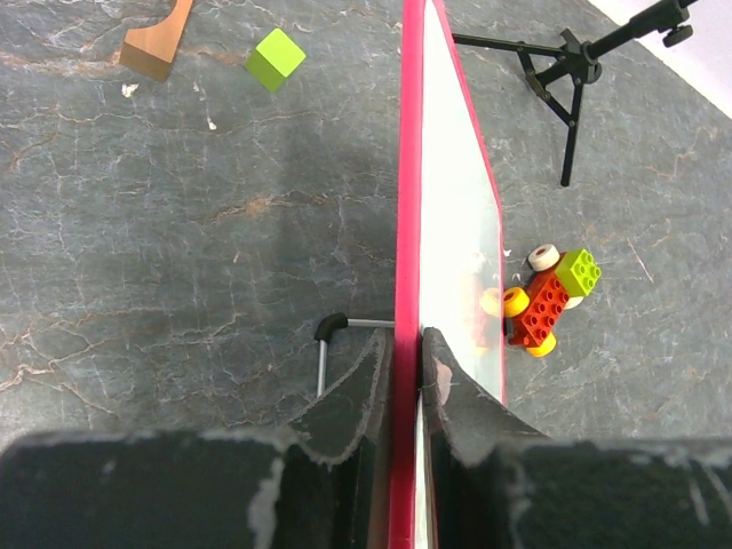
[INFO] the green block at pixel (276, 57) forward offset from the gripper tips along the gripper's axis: 22.9 centimeters.
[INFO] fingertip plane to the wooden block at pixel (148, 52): 18.9 centimeters.
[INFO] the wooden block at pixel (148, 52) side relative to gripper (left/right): Left.
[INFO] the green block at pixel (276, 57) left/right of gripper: Left.
